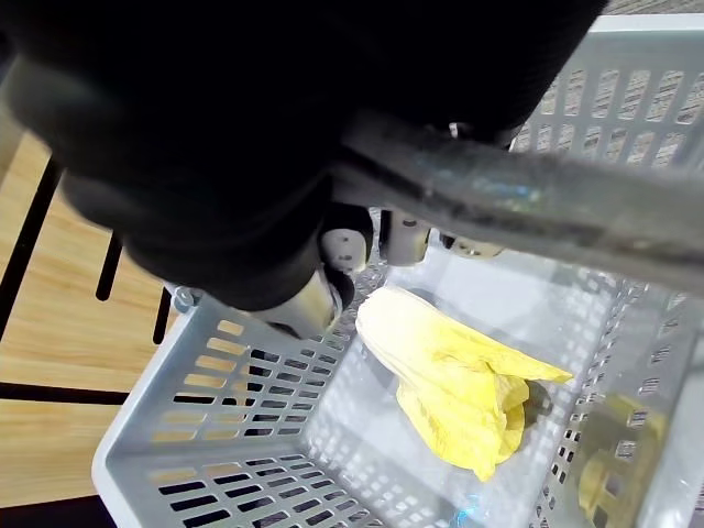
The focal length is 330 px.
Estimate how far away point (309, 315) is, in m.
0.092
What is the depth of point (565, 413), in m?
0.260
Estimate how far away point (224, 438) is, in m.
0.273
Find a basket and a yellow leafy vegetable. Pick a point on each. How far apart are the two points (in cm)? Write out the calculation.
Basket: pixel (248, 426), depth: about 29.2 cm
Yellow leafy vegetable: pixel (443, 365), depth: about 28.8 cm
Offset across the image: about 18.0 cm
Depth offset = 29.2 - 28.8 = 0.4 cm
Straight-line distance = sqrt(offset across the image^2 + depth offset^2) = sqrt(18.0^2 + 0.4^2) = 18.0 cm
